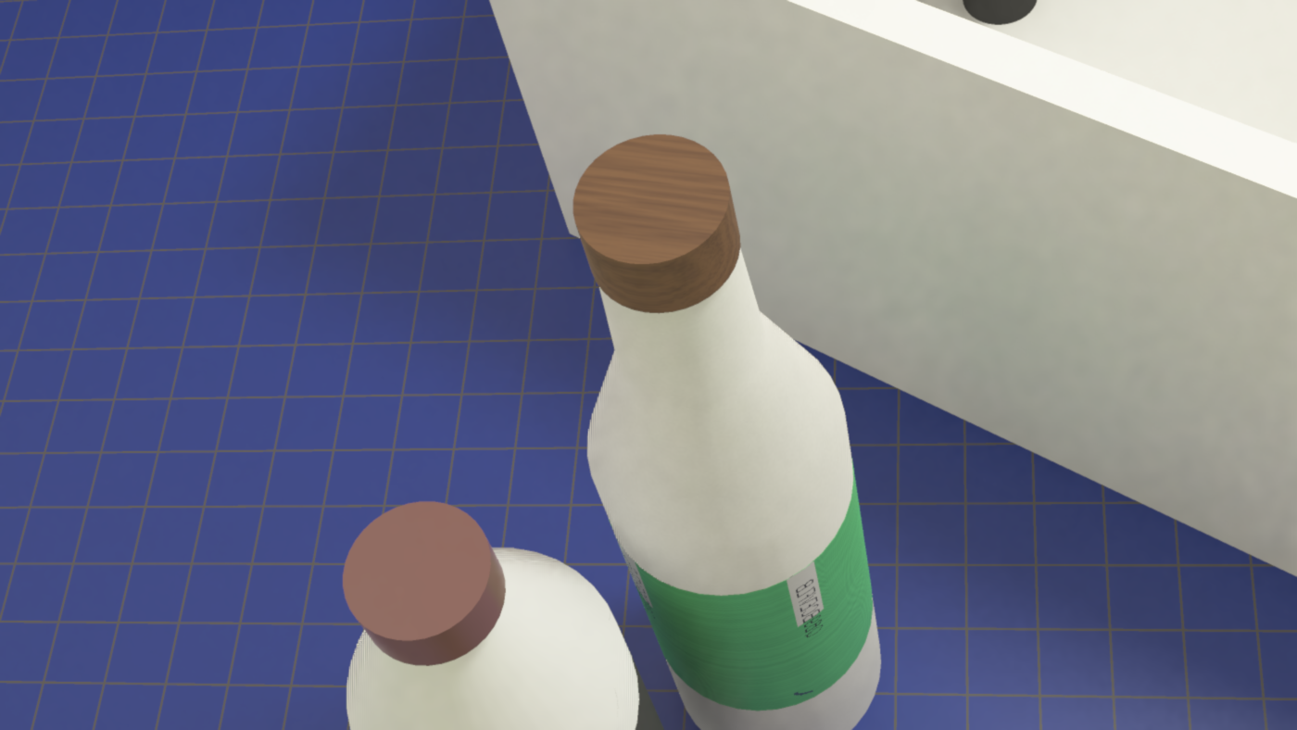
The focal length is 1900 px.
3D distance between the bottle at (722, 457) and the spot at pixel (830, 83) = 4.7 inches
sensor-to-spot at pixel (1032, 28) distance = 25.7 inches
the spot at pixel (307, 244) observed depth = 26.0 inches
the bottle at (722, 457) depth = 15.9 inches
